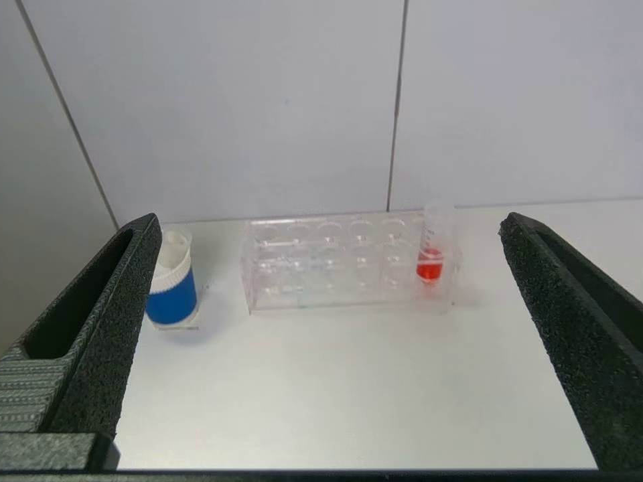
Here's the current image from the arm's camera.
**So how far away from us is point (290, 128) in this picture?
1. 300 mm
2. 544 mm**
2

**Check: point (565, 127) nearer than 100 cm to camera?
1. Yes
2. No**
1

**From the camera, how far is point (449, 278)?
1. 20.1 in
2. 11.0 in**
1

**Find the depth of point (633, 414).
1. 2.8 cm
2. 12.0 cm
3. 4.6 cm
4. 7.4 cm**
4

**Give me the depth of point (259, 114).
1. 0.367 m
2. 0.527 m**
2

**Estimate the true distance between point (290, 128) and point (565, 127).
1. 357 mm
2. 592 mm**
1

